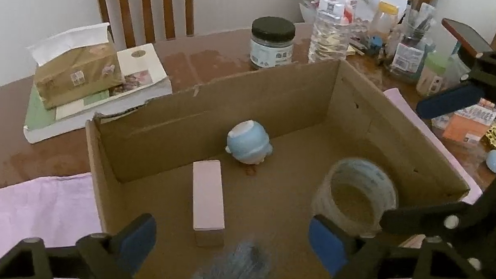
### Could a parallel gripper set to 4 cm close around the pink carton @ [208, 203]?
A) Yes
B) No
A)

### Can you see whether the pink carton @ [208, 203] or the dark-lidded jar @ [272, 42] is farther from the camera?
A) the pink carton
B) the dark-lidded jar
B)

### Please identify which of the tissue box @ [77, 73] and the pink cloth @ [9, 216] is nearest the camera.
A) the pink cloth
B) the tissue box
A)

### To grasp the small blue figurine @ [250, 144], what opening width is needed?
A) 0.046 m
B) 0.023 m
A)

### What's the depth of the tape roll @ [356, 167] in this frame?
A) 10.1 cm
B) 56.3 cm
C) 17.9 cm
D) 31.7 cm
D)

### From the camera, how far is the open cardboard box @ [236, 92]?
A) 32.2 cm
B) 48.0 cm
A)

